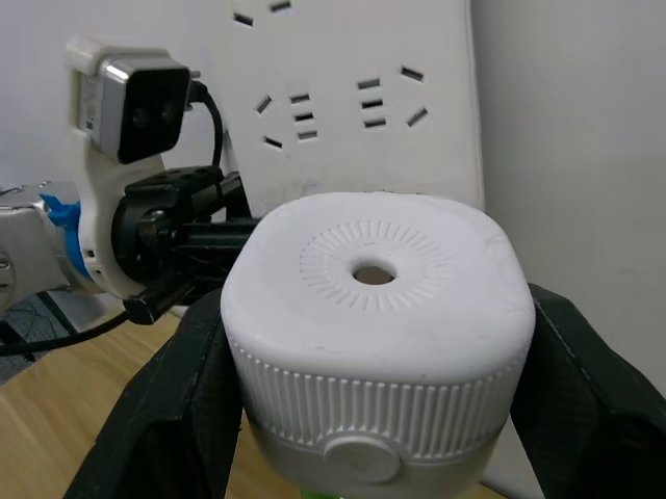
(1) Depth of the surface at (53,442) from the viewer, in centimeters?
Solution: 42.2 cm
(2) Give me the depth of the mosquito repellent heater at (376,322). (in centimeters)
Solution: 6.7 cm
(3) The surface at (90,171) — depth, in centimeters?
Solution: 15.5 cm
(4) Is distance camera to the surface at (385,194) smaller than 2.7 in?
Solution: no
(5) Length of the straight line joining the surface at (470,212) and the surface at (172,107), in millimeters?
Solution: 125 mm
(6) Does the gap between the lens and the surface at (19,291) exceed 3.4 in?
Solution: yes
